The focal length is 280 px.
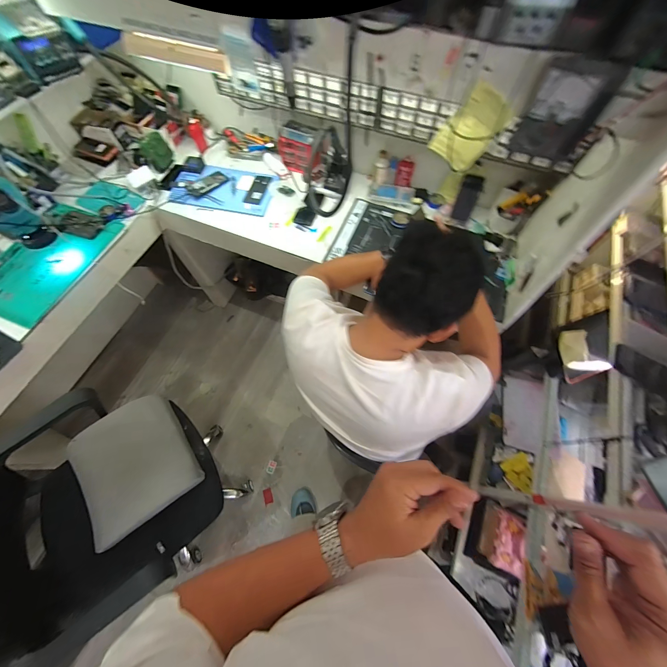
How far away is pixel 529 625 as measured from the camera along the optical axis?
707 millimetres

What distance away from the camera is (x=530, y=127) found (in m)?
0.581

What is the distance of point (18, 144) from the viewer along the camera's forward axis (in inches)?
40.23

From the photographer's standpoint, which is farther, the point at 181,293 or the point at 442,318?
the point at 181,293

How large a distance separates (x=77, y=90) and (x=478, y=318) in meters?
1.760

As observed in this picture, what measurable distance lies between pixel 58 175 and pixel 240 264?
764 mm

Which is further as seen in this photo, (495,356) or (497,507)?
(497,507)

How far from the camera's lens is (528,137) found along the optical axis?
59.6 cm

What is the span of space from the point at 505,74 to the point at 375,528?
0.807 meters

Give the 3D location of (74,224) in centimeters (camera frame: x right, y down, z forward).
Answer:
(-89.4, -37.5, 97.4)

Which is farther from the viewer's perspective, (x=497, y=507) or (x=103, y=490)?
(x=497, y=507)

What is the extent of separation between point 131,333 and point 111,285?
32.59 inches

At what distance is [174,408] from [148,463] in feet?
0.622

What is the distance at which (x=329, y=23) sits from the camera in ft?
1.936

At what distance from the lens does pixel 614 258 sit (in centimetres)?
91.9

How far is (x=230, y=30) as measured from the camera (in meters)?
0.650

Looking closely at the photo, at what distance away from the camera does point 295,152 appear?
3.611ft

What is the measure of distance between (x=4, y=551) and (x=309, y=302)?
1115 millimetres

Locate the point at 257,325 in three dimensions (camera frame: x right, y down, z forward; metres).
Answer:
(-0.459, -0.046, 1.704)

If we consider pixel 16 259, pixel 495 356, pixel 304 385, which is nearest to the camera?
pixel 304 385

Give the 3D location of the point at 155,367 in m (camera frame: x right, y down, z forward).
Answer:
(-0.988, 0.190, 1.571)

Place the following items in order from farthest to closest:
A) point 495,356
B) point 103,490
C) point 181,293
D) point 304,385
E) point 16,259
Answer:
1. point 181,293
2. point 16,259
3. point 103,490
4. point 495,356
5. point 304,385

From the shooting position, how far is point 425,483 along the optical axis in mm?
299
